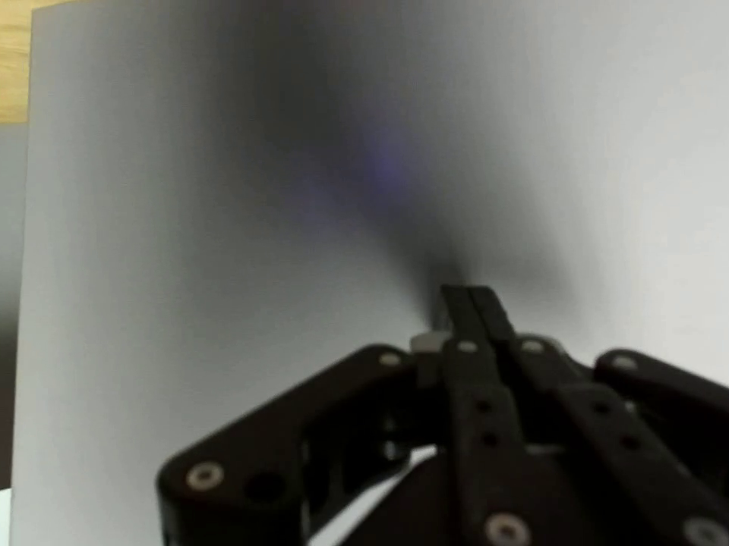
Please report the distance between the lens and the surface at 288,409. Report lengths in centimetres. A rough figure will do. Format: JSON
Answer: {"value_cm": 11}
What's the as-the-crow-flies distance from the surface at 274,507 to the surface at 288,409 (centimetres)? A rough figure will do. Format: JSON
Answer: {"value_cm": 2}
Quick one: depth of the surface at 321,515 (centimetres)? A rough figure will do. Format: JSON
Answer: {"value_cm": 11}
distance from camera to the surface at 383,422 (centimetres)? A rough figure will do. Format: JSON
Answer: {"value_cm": 12}
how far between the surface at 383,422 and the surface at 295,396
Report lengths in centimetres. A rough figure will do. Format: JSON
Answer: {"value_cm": 2}
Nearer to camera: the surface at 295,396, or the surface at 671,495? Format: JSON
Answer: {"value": "surface at 671,495"}
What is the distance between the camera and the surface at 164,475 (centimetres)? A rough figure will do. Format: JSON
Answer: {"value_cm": 9}
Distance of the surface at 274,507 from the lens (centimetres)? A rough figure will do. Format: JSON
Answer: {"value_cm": 9}
